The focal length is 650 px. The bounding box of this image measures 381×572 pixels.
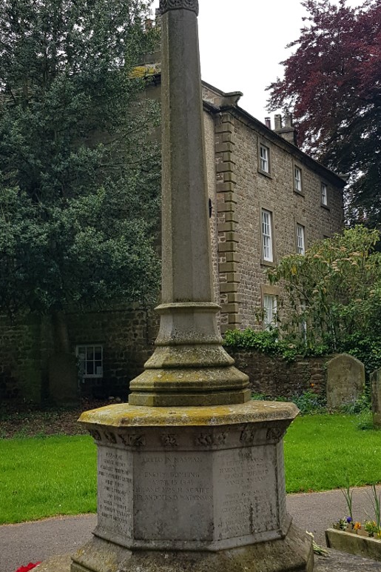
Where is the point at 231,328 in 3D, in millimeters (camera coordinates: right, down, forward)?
(1220, 1270, 19464)

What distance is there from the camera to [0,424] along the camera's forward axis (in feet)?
52.5

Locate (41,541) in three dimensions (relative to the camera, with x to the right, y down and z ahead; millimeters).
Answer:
(-1439, 2470, 6388)

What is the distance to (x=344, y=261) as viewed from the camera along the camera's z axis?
17548 millimetres

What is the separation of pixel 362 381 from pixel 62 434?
22.6 feet

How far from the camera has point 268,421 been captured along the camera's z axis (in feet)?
13.0

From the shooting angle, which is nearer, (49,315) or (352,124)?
(49,315)

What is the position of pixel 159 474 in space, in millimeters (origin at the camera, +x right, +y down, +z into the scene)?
(-186, 1127, 3938)

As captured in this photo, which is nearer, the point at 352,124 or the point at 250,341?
the point at 250,341

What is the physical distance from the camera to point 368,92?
28351 millimetres

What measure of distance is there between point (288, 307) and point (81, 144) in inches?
335

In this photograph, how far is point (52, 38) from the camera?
1749cm

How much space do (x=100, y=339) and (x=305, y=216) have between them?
10.8 meters

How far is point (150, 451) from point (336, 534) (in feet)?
6.83

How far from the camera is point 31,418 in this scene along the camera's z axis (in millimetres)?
16453

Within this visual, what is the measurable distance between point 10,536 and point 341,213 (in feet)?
86.9

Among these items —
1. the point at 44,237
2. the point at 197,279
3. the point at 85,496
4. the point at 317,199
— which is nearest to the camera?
the point at 197,279

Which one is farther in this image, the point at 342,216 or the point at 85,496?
the point at 342,216

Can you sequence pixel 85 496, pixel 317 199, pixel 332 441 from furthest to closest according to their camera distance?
pixel 317 199 > pixel 332 441 > pixel 85 496

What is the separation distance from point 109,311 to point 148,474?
53.0 ft

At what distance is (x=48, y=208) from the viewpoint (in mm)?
15649

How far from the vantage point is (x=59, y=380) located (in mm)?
17794

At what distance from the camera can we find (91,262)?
15.9 meters
